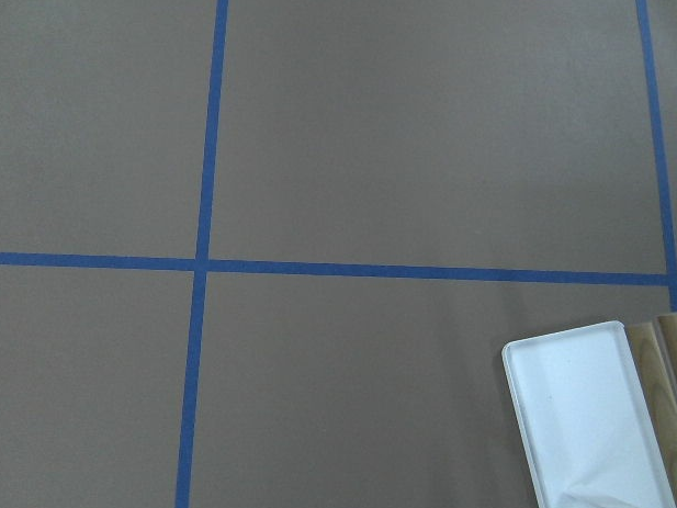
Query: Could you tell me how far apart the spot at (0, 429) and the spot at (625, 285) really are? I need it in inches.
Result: 20.0 in
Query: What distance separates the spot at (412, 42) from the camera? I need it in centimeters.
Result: 46.3 cm
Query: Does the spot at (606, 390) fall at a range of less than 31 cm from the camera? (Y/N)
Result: N
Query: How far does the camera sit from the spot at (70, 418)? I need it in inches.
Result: 15.1 in
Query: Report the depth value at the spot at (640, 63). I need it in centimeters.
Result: 47.4 cm
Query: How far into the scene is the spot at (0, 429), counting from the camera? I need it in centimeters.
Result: 37.8 cm
